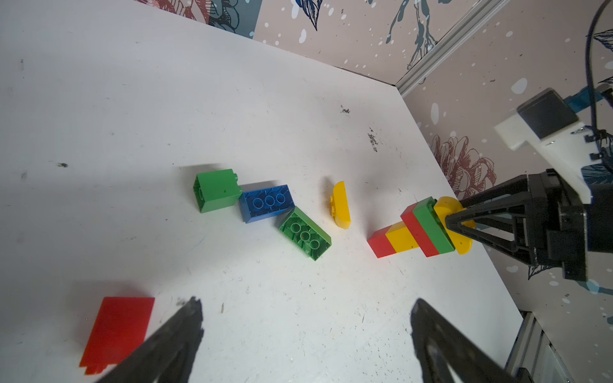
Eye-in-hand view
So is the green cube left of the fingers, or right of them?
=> left
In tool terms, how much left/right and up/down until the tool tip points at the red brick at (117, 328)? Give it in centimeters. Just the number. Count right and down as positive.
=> (-13.2, +6.2)
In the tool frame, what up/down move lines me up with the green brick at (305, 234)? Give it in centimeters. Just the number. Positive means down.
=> +8.6
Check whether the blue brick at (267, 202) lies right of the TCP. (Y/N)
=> N
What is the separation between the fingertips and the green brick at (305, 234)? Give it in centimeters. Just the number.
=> 18.0
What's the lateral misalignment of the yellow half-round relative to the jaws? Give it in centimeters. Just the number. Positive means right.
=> +5.5
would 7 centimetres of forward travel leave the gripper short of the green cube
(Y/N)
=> Y
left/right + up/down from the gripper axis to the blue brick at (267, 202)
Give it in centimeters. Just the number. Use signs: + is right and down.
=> (-4.8, +5.4)
